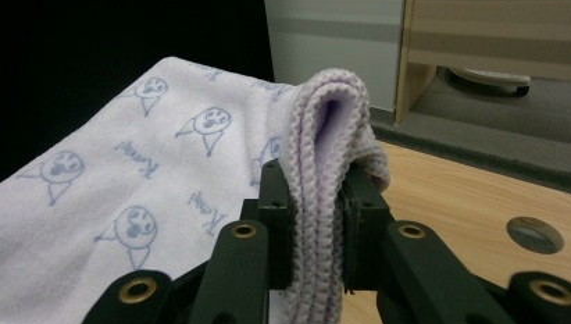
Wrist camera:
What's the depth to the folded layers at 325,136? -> Approximately 3.7 in
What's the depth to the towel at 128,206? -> Approximately 4.9 in
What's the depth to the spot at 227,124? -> Approximately 5.3 in
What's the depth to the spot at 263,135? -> Approximately 4.8 in
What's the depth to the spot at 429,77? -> Approximately 67.0 in
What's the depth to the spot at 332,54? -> Approximately 56.7 in
